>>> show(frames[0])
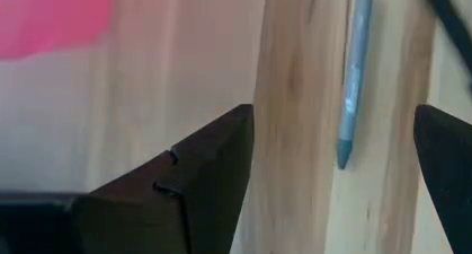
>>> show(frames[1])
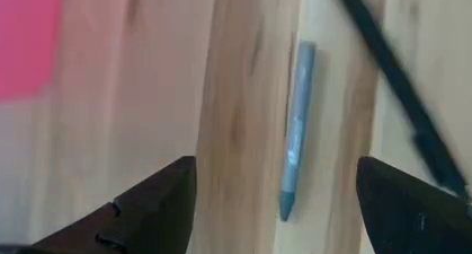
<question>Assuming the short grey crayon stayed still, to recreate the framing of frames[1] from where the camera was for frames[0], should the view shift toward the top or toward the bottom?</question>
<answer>toward the top</answer>
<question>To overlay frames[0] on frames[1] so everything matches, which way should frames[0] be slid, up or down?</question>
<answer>down</answer>
